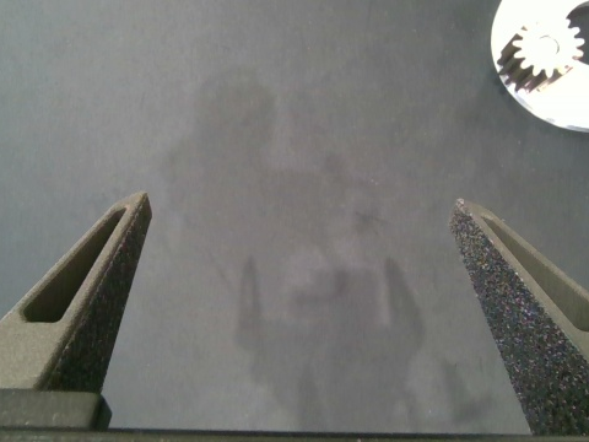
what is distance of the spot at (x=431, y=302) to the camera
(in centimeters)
28.6cm from the camera.
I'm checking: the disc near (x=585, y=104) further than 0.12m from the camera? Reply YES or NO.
YES
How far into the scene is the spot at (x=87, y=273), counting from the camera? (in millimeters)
I'd say 90mm.
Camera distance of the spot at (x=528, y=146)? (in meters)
The depth is 0.291m.
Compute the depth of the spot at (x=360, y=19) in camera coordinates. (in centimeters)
Somewhere near 30.8cm.
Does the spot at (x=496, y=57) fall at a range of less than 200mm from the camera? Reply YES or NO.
NO
